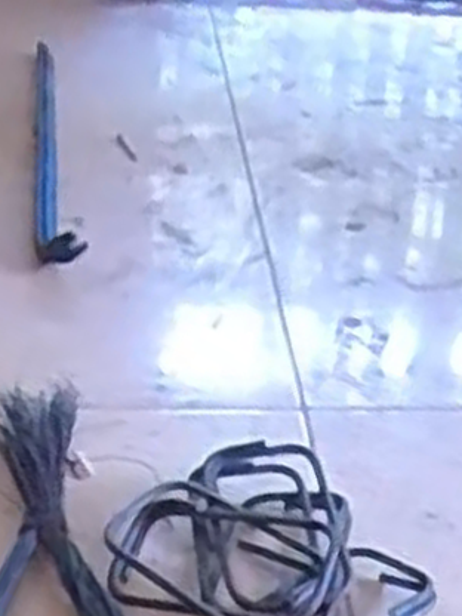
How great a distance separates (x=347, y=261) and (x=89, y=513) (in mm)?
470

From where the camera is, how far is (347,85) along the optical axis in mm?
1666

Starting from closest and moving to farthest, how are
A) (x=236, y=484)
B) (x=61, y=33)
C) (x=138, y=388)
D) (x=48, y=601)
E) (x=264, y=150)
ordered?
1. (x=48, y=601)
2. (x=236, y=484)
3. (x=138, y=388)
4. (x=264, y=150)
5. (x=61, y=33)

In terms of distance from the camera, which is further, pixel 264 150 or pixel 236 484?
pixel 264 150

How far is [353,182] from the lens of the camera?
1.33m

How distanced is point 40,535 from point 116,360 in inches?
9.22

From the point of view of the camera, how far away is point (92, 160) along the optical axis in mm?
1340

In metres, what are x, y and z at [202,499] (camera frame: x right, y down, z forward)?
(-0.019, 0.126, 0.766)

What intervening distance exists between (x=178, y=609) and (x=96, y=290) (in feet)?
1.34

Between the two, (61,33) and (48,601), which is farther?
(61,33)

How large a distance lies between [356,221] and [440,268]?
111 mm

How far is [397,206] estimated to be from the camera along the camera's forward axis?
4.163 ft

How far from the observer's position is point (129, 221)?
1183 millimetres

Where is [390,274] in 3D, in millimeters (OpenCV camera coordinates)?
(159, -33, 1165)

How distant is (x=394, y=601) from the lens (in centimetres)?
74.8

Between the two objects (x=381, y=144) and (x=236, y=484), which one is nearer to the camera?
(x=236, y=484)

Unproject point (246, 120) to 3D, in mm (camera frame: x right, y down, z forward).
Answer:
(20, -229, 1447)

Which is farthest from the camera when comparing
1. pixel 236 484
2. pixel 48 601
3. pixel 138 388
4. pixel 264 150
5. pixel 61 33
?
pixel 61 33

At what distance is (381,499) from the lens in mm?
851

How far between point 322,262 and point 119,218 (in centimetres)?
20.9

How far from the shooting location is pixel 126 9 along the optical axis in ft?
5.65

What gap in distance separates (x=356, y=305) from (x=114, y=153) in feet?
1.27

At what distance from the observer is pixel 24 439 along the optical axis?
0.84 m
